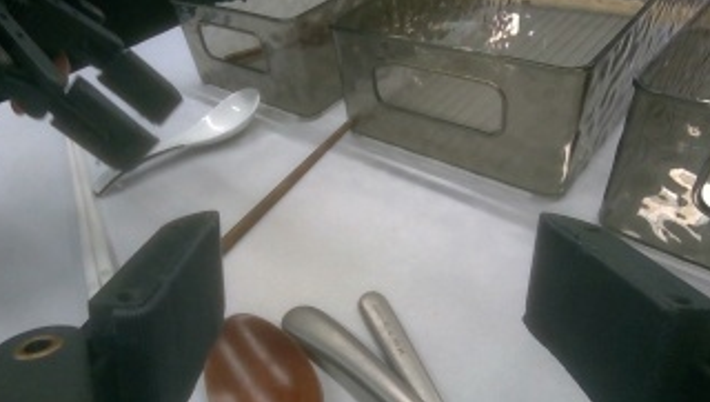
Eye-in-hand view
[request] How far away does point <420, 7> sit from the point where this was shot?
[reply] Approximately 349 millimetres.
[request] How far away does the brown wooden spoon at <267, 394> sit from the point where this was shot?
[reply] Approximately 177 millimetres.
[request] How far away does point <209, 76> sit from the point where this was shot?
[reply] Approximately 421 millimetres.
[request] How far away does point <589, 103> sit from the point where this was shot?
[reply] Approximately 227 millimetres.
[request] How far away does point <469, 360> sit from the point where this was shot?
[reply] Approximately 200 millimetres.
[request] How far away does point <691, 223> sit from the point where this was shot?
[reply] Approximately 206 millimetres.
